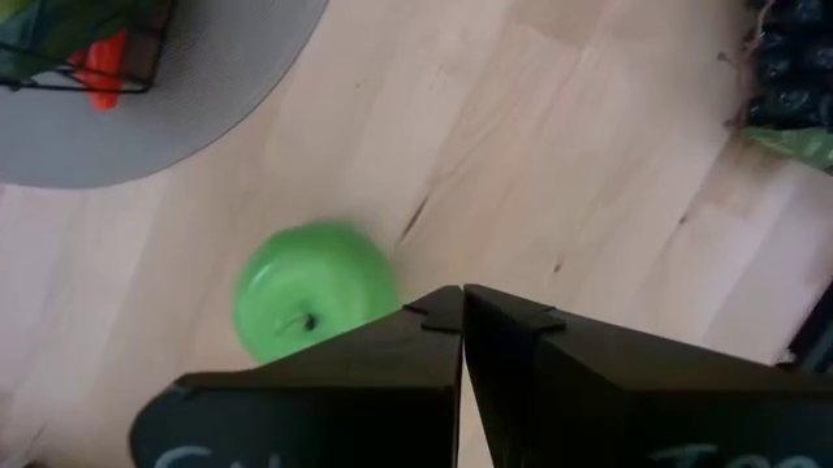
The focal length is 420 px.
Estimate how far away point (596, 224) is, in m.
0.25
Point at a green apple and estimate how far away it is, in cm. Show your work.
Position in the image: (314, 289)
Opposite edges: (232, 314), (381, 253)
Size in the image = √((381 - 232)² + (314 - 253)²) = 161 px
Physical size ≈ 7.8 cm
Depth = focal length × physical size / size in the image = 420 × 7.8 / 161 = 20.3 cm
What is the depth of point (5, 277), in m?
0.26
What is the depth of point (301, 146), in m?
0.25
